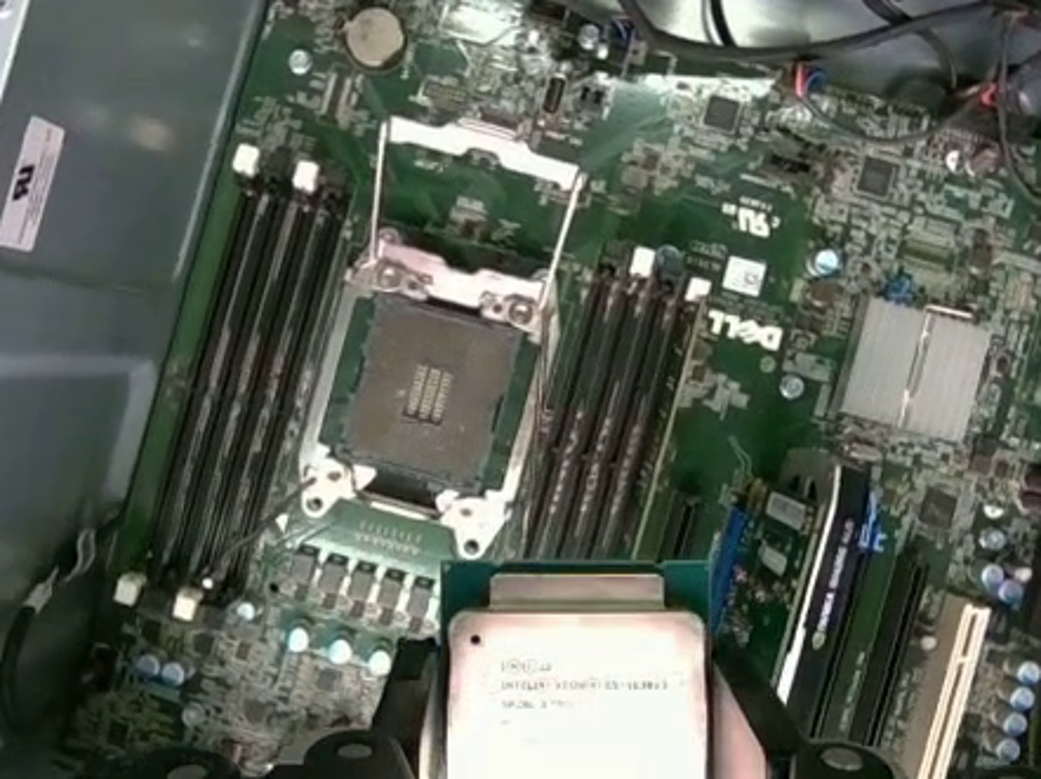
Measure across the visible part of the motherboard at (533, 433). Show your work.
Physical span ≈ 30.9 cm
Endpoints: (174, 344), (1036, 559)
Span in the image = √((1036 − 174)² + (559 − 344)²) = 888 px
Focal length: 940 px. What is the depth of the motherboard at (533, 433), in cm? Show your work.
Depth = focal length × physical span ÷ span in the image = 940 × 30.9 ÷ 888 = 32.7 cm
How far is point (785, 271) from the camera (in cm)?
32.5
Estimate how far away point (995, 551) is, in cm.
32.4
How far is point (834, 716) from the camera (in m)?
0.32
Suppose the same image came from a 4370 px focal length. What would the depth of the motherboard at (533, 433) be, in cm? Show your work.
Depth = focal length × physical span ÷ span in the image = 4370 × 30.9 ÷ 888 = 152.1 cm
